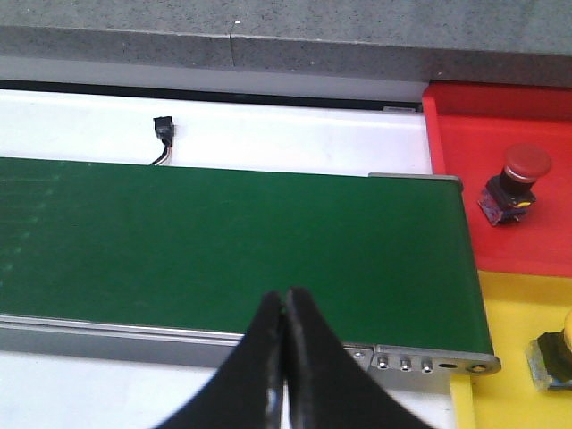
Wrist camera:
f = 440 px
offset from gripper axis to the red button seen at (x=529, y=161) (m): 0.202 right and 0.026 down
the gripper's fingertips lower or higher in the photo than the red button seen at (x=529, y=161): lower
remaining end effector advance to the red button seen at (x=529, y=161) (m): 0.266
